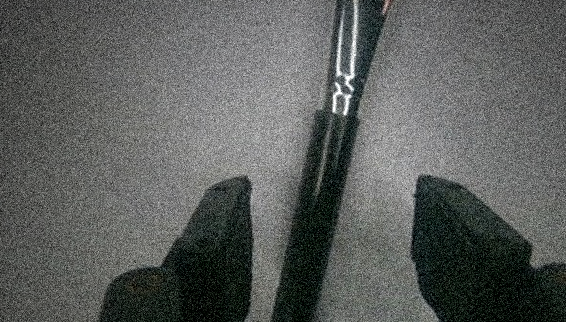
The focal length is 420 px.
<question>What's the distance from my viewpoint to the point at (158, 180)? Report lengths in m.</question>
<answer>0.122</answer>
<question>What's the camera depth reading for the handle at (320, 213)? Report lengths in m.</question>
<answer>0.111</answer>
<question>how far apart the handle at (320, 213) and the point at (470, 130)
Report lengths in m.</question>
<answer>0.048</answer>
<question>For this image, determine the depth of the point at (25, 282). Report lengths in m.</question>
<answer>0.127</answer>
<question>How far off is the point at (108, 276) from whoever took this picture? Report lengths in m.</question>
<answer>0.125</answer>
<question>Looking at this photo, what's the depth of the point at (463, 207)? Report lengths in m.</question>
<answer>0.079</answer>
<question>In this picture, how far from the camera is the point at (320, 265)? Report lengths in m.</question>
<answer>0.113</answer>
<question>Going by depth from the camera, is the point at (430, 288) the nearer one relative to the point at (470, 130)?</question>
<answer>yes</answer>
